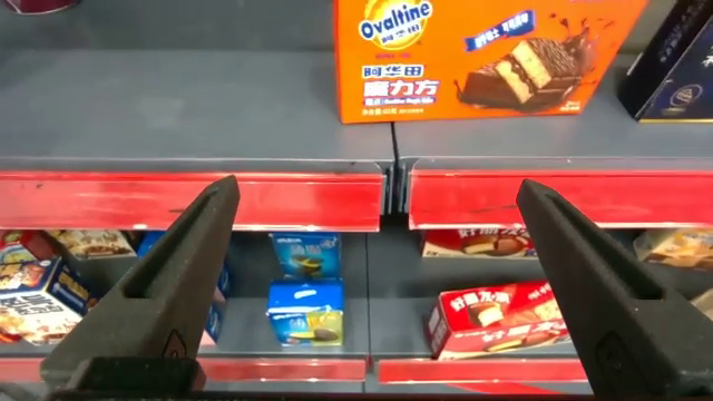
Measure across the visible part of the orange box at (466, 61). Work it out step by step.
True span ≈ 17.4 cm
Edge pixels: (337, 61), (611, 61)
Span in pixels = 611 - 337 = 274 px
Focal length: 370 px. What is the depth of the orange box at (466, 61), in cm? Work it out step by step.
Depth = focal length × true span / span in pixels = 370 × 17.4 / 274 = 23.5 cm
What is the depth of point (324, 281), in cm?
48.9
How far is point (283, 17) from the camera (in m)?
0.365
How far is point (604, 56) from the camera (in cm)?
22.6
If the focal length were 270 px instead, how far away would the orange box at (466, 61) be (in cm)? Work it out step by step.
Depth = focal length × true span / span in pixels = 270 × 17.4 / 274 = 17.1 cm
